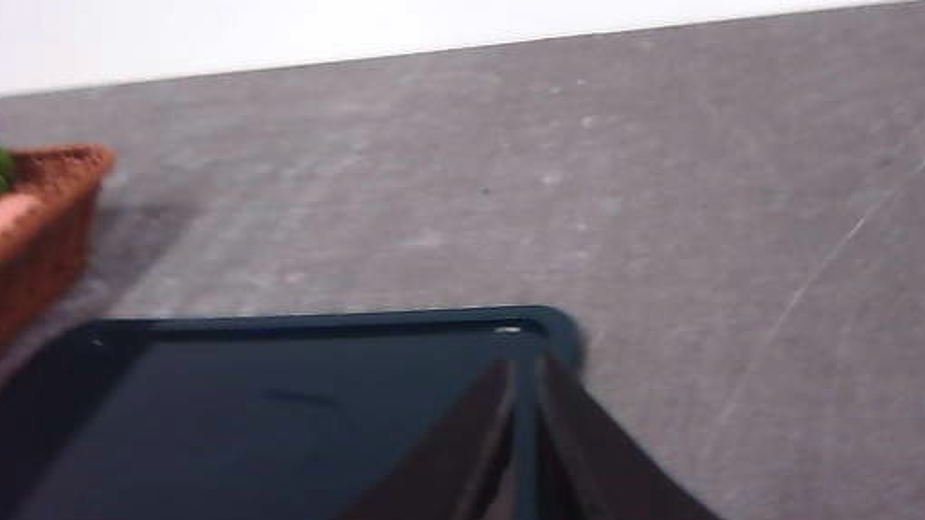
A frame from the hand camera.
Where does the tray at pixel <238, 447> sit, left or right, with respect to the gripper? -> For the tray at pixel <238, 447>, it's left.
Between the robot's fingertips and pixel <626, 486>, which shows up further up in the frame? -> The robot's fingertips are further up in the frame.
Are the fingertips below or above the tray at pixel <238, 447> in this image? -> In the image, the fingertips are above the tray at pixel <238, 447>.
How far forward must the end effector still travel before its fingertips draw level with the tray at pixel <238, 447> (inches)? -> About 6.3 in, forward only.
